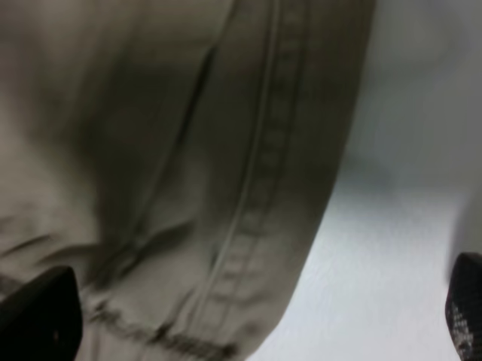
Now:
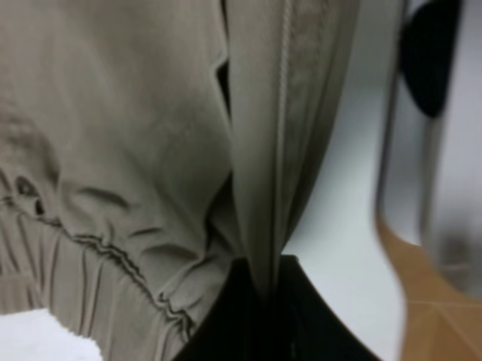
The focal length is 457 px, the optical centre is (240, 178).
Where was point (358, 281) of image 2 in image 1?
out of view
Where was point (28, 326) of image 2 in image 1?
out of view
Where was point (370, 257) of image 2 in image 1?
out of view
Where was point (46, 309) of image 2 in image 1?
out of view
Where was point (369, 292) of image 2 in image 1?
out of view
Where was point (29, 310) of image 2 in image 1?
out of view
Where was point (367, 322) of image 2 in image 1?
out of view
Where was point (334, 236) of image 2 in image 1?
out of view
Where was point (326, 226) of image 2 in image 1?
out of view
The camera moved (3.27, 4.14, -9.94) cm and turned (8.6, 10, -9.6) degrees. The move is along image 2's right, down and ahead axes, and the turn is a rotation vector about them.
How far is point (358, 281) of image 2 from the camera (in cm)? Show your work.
Match in image 1: out of view, so can't triangulate
Depth ~ 23.4 cm
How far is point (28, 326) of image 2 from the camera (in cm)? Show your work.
Match in image 1: out of view, so can't triangulate
Depth ~ 24.1 cm
